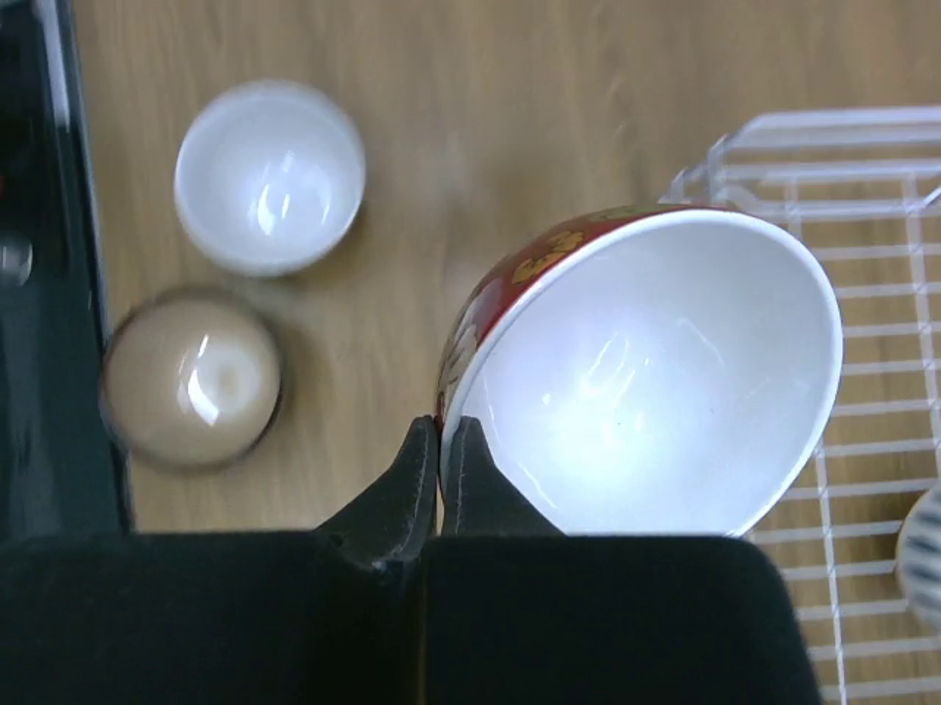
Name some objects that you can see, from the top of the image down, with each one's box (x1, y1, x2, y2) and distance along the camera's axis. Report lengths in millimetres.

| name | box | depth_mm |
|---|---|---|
| white bowl | [175, 81, 366, 276] | 401 |
| white wire dish rack | [663, 106, 941, 704] | 441 |
| brown bowl | [100, 286, 285, 470] | 393 |

